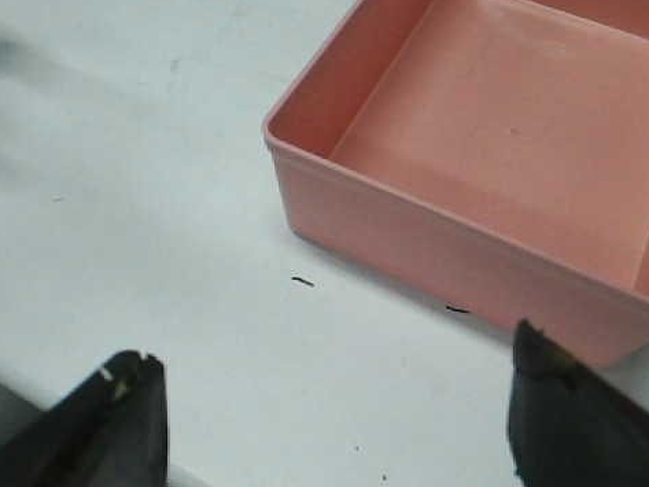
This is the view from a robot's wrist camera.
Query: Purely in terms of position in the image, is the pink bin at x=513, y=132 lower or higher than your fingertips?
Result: higher
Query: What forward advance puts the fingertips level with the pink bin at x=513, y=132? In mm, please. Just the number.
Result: 390
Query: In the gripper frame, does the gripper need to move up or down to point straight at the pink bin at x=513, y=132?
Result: down
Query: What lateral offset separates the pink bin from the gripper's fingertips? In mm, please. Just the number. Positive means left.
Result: -137
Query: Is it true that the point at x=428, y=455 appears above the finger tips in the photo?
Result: no
